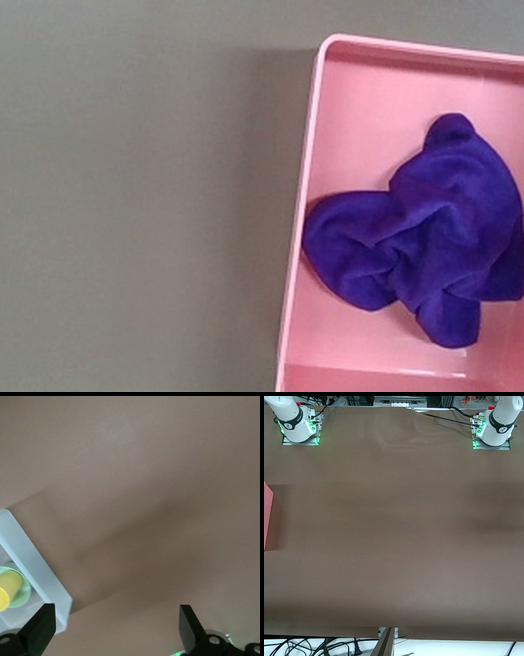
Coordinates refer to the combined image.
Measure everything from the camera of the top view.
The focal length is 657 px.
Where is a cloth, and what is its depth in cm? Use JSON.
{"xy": [425, 234], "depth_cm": 58.3}
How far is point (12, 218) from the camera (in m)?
0.59
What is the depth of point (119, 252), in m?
0.60
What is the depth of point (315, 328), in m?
0.62
